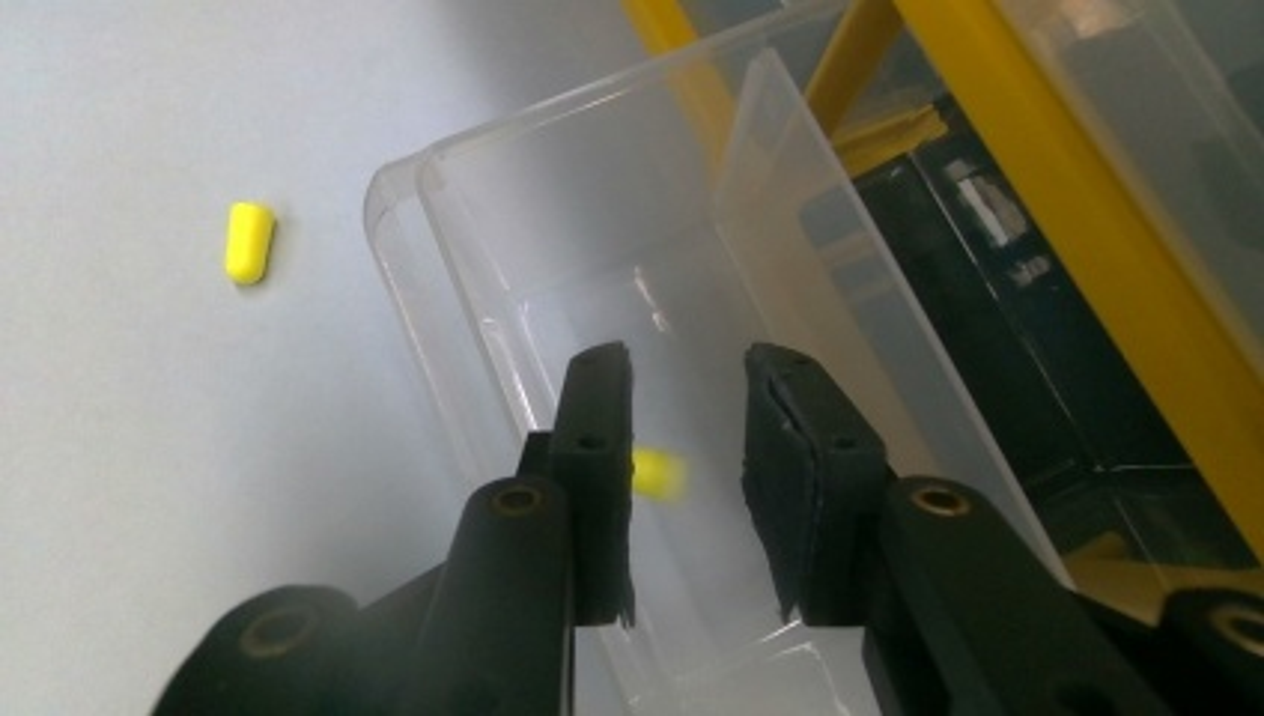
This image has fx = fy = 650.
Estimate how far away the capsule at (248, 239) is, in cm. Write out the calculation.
Real span: about 2.5 cm
Edges: (245, 284), (252, 204)
Span in pixels = sqrt((252 - 245)^2 + (284 - 204)^2) = 80 px
Distance = focal length * real span / span in pixels = 650 * 2.5 / 80 = 20.3 cm
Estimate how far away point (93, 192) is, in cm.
21.2
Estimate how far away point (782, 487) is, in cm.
8.6
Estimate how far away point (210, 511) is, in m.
0.190
